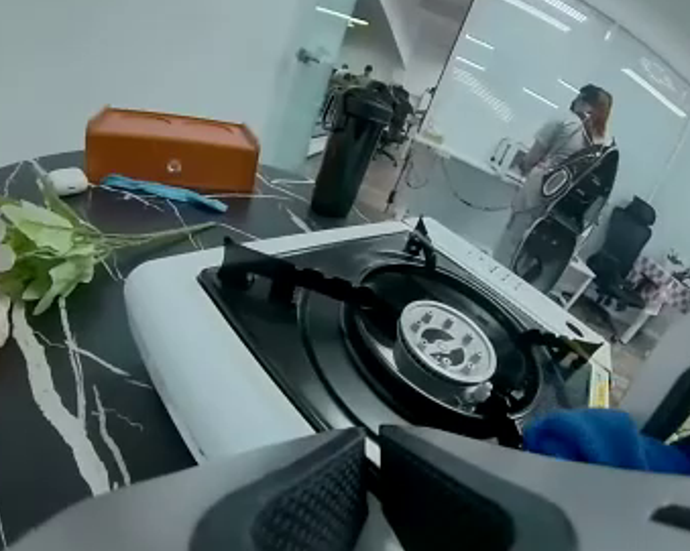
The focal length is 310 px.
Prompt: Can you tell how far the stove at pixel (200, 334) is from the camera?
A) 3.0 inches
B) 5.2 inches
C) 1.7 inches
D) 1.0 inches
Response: B

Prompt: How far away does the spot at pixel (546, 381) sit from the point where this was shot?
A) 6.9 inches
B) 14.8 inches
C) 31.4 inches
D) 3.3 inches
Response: A

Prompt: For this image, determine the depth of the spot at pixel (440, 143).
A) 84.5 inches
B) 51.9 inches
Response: A

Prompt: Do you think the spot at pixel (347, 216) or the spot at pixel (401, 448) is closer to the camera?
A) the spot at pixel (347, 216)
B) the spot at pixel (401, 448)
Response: B

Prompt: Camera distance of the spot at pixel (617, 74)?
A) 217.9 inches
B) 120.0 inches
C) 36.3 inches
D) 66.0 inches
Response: D

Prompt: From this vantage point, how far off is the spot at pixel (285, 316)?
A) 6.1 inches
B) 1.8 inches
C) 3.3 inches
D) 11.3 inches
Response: A

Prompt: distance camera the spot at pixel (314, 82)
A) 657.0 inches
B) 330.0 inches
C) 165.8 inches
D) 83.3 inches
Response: D

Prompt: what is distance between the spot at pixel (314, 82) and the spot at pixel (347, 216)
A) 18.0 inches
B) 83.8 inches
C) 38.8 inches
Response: B

